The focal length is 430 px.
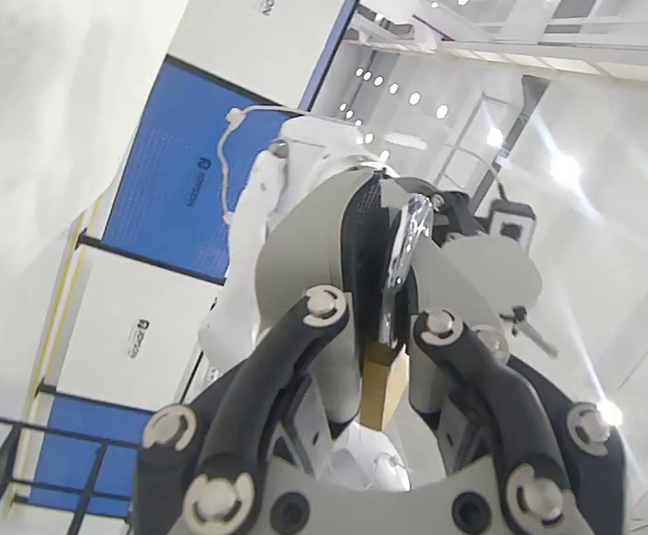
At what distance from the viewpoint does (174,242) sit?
377.7 centimetres

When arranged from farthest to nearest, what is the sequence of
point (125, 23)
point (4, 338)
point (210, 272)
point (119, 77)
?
point (210, 272) → point (4, 338) → point (119, 77) → point (125, 23)

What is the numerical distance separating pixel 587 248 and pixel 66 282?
25.112 feet

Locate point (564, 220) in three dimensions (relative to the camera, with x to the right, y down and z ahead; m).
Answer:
(4.560, -0.855, 7.615)

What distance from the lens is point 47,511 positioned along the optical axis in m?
5.55

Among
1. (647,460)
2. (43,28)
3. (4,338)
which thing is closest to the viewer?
(43,28)

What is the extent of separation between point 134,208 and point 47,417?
8.214 ft

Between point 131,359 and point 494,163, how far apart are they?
24.158 feet

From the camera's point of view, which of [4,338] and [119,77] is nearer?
[119,77]

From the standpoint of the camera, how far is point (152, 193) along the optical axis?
3.55 meters

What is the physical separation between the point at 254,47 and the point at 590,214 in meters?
6.78

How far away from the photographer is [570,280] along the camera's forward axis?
7.50m

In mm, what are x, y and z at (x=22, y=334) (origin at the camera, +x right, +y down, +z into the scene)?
(-2049, 447, 3259)

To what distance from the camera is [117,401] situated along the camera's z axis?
474.0 cm

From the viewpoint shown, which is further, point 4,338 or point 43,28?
point 4,338

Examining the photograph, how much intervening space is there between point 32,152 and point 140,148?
10.990 ft

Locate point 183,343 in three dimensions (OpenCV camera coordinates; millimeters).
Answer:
(-1313, 705, 4414)

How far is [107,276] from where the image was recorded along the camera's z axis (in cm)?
395.9

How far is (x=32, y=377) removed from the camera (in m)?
4.06

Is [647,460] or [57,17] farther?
[647,460]

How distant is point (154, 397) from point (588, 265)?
699.2cm

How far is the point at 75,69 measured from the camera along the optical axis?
32.8 centimetres

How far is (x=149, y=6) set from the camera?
431 mm
